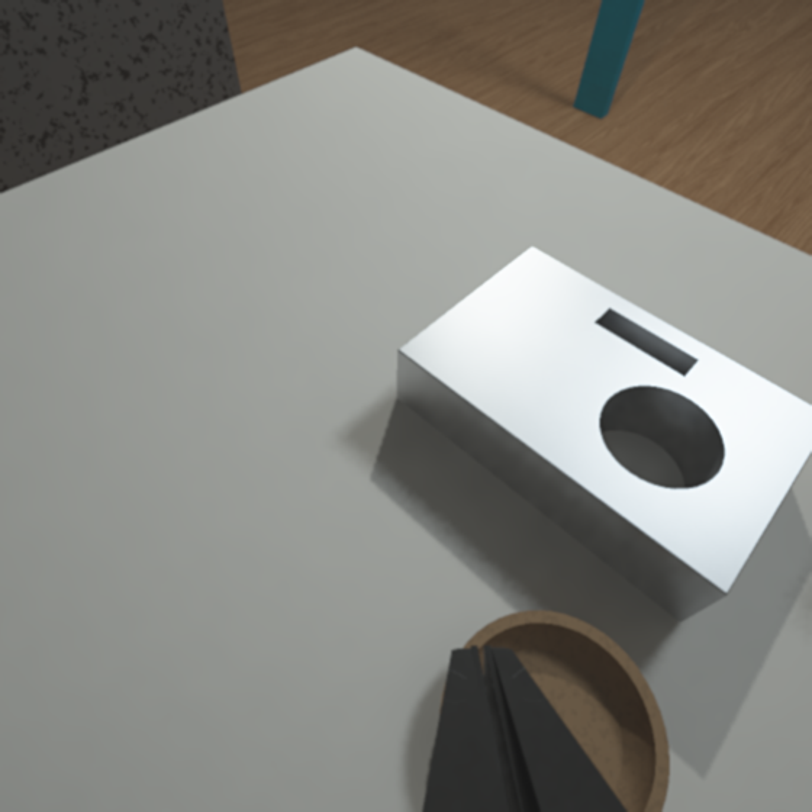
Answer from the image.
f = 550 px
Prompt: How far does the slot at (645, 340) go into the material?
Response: about 11 millimeters

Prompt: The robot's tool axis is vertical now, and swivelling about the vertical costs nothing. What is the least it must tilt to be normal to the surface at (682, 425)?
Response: about 90°

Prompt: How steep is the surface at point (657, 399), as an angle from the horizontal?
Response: about 90°

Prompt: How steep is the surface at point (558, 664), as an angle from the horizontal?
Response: about 0°

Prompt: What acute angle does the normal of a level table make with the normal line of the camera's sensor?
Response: about 35°

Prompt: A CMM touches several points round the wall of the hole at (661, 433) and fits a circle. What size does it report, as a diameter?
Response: about 42 millimeters

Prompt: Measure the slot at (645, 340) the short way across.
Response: about 12 millimeters

